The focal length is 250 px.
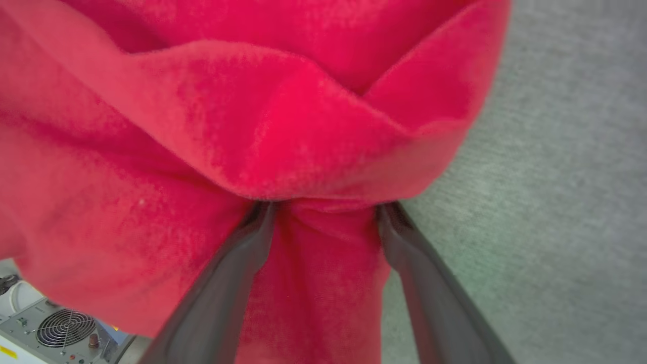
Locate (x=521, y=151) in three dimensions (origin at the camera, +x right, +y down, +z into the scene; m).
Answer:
(0.057, -0.008, 0.069)

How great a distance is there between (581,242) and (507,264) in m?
0.02

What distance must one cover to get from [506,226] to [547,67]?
4.8 centimetres

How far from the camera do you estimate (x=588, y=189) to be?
66mm

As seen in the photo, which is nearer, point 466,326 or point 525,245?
point 466,326

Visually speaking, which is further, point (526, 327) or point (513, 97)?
point (526, 327)

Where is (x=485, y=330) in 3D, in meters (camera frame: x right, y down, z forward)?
(0.038, 0.035, 0.056)

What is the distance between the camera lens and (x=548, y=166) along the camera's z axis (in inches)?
2.65

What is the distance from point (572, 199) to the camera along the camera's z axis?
0.222 ft

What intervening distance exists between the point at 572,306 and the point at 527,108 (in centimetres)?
6.9

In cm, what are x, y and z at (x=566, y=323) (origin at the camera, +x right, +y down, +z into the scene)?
(8.5, 5.0, 8.1)

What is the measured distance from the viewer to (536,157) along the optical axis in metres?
0.07

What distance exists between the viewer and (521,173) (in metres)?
0.07

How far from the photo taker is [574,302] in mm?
78

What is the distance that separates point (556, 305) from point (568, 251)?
22 millimetres

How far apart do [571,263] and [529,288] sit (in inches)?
0.61

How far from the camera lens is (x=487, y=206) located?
0.267ft

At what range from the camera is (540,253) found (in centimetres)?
7.7

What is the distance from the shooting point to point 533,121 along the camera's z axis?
65 millimetres
